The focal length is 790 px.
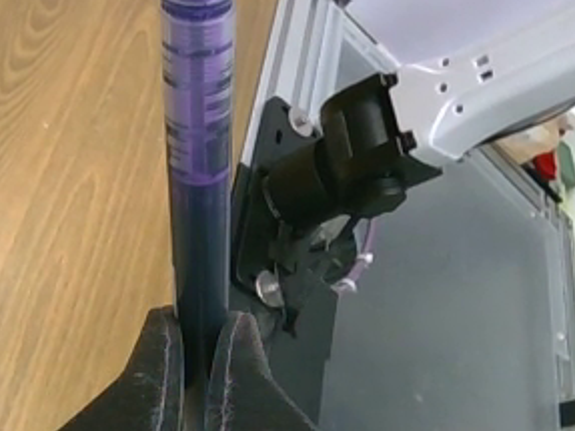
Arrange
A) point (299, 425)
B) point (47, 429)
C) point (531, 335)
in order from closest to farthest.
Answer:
1. point (299, 425)
2. point (47, 429)
3. point (531, 335)

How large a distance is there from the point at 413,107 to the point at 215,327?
42.4cm

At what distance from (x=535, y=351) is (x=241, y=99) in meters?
0.483

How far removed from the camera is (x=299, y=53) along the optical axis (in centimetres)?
76.4

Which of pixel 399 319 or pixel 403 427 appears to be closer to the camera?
pixel 403 427

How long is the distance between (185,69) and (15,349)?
36.3 cm

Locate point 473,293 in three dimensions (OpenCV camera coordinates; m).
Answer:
(0.199, 0.084, 0.855)

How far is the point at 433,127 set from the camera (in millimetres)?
524

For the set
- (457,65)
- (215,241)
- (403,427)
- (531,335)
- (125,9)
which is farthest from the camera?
(531,335)

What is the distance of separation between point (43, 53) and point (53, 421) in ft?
0.802

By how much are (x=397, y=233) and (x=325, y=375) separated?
210 mm

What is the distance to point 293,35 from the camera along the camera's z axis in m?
0.769

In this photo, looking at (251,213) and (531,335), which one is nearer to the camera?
(251,213)

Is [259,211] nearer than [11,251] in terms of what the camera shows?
No

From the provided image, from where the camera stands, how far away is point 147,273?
520 mm

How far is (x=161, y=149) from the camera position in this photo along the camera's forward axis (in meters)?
0.573

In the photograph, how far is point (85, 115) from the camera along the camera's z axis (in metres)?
0.528

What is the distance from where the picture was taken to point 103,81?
55.3 cm

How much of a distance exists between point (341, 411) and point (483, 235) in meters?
0.380

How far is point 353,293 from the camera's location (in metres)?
0.687

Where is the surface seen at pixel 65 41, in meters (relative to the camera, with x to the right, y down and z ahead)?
(-0.155, -0.121, 0.540)

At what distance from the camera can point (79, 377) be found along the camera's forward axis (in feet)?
1.483

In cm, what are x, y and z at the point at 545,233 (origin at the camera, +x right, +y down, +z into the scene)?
(34.5, 2.4, 106.9)
